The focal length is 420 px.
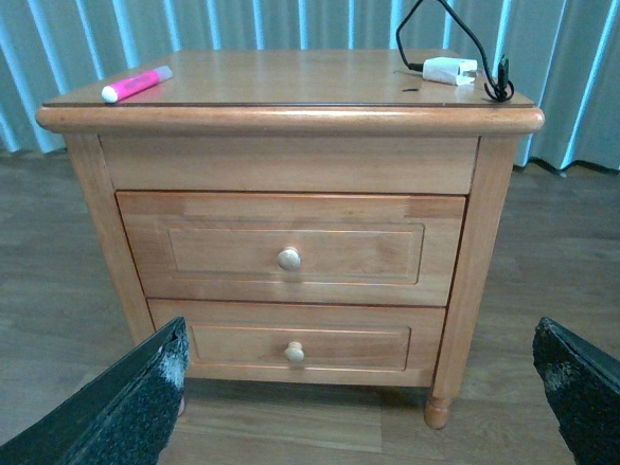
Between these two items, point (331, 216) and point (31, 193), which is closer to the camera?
point (331, 216)

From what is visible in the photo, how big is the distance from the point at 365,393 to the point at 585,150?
1213 millimetres

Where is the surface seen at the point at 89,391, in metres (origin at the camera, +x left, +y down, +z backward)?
(0.038, 0.027, -0.073)

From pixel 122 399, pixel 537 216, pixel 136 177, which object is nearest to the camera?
pixel 122 399

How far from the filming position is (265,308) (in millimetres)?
525

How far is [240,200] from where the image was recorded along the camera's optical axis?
44.9 cm

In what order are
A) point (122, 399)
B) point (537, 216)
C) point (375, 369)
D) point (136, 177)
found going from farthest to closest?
point (537, 216), point (375, 369), point (136, 177), point (122, 399)

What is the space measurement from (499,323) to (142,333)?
0.656m

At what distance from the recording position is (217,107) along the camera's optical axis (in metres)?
0.397

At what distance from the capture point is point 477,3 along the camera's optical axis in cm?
119.3

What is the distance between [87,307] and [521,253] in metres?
1.010

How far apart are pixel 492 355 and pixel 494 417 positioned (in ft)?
0.436

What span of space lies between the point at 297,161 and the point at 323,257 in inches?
4.65

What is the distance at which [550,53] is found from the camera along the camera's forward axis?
48.31 inches

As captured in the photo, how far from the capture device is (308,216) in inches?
17.79

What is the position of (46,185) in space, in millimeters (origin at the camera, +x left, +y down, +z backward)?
(881, -156, -1416)

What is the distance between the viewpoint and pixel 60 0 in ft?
4.323

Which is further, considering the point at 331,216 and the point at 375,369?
the point at 375,369

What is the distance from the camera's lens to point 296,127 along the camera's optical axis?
39.3cm

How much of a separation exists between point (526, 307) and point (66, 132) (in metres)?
0.860

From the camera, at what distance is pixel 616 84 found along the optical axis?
1.251 metres

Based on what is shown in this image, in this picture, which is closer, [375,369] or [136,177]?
[136,177]

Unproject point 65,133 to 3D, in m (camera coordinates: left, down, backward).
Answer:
(0.244, -0.098, -0.423)
